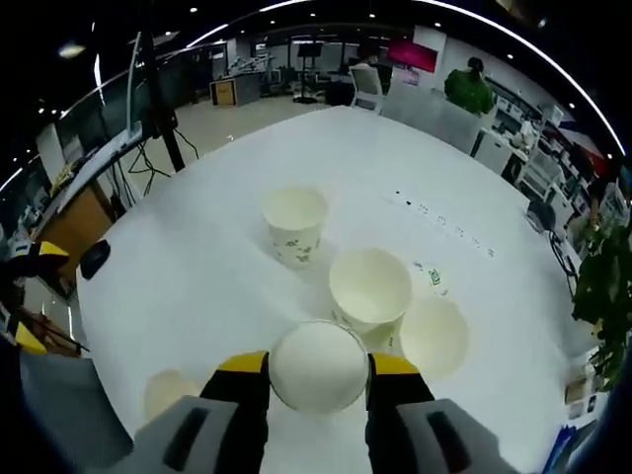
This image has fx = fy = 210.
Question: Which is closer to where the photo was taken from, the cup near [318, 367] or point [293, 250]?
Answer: the cup near [318, 367]

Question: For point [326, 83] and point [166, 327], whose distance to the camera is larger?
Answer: point [326, 83]

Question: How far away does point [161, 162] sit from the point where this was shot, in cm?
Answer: ~184.2 centimeters

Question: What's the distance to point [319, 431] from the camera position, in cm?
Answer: ~15.2 centimeters

